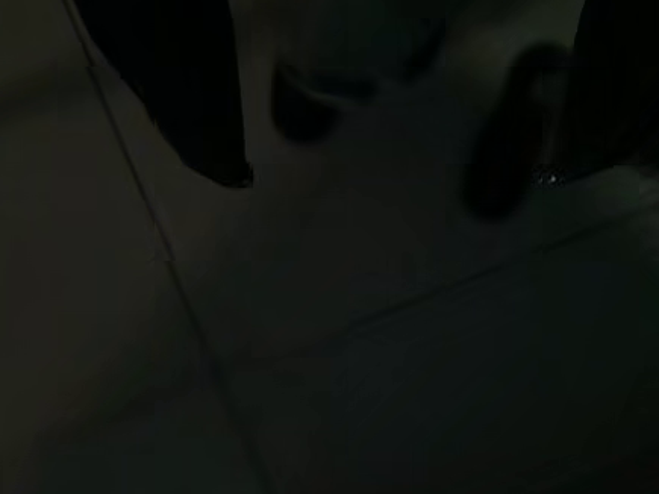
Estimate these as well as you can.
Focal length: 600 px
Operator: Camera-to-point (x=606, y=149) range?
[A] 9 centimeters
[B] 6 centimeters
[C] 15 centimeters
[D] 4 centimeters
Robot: [A]
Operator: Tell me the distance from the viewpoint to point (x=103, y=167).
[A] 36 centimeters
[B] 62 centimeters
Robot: [B]
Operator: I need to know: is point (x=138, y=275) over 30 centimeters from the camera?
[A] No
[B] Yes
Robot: [B]
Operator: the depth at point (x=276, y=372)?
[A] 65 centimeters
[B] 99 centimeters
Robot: [A]
